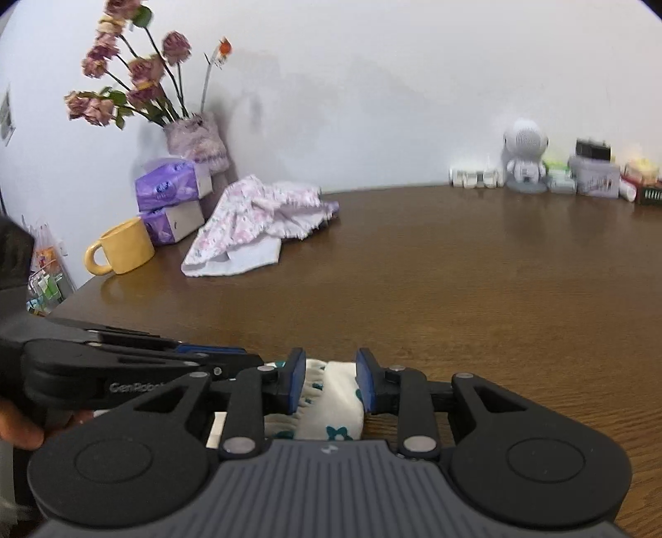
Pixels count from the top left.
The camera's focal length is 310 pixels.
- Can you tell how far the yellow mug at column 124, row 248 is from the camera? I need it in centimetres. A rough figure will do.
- roughly 46 centimetres
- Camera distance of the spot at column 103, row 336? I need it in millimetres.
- roughly 151 millimetres
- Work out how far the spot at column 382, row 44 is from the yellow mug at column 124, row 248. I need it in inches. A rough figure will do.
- roughly 24 inches
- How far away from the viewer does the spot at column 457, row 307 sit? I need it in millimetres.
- roughly 237 millimetres
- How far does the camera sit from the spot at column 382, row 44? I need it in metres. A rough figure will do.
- roughly 0.47 metres
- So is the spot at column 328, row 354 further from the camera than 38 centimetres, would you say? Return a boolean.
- false
